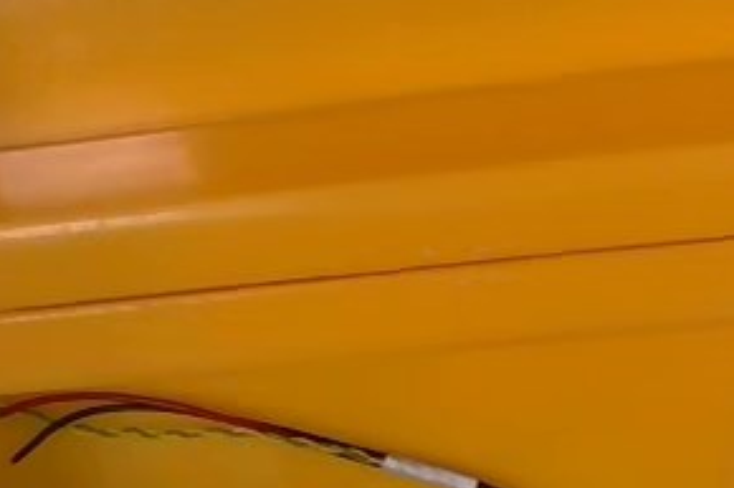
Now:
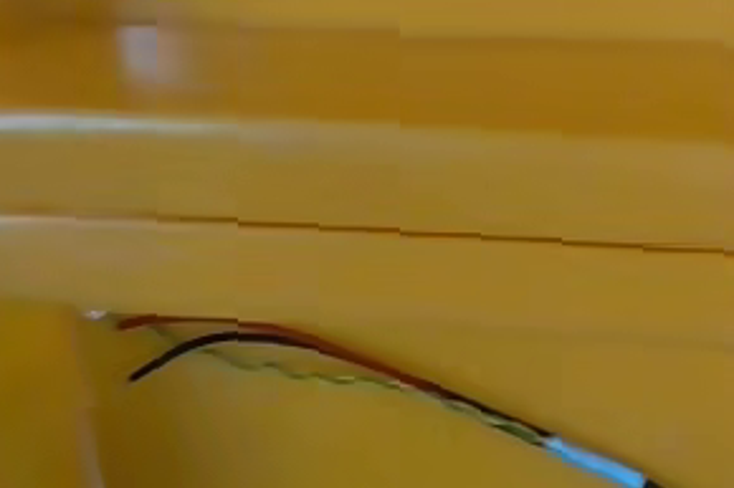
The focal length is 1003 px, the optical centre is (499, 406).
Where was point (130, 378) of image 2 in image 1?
[12, 460]
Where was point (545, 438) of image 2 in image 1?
[380, 459]
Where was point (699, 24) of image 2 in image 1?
[418, 75]
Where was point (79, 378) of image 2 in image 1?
out of view
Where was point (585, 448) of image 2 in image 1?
[419, 463]
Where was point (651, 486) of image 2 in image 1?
out of view
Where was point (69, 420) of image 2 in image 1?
out of view
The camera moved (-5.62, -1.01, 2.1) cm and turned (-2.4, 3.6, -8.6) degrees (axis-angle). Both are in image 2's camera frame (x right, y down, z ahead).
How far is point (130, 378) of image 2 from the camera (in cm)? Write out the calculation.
Match in image 1: (12, 460)
Lens distortion: small
Corrected for the turn = (12, 460) rotated by (2.4, -3.6, 8.6) degrees = (-68, 338)
Disparity in x = -68 - 130 = -198 px
Pixels from centre = -68 - 499 = -567 px
Depth = (focal length · move right - pixels from centre · move ahead) / disparity = (1003 · (-5.62) - (-567) · 2.1) / (-198) = (-5636.86 - (-1190.7)) / (-198) = -4446.16 / (-198) = 22.5 cm
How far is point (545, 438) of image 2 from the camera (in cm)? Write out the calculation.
Match in image 1: (380, 459)
Lens distortion: small
Corrected for the turn = (380, 459) rotated by (2.4, -3.6, 8.6) degrees = (312, 394)
Disparity in x = 312 - 545 = -233 px
Pixels from centre = 312 - 499 = -187 px
Depth = (focal length · move right - pixels from centre · move ahead) / disparity = (1003 · (-5.62) - (-187) · 2.1) / (-233) = (-5636.86 - (-392.7)) / (-233) = -5244.16 / (-233) = 22.5 cm
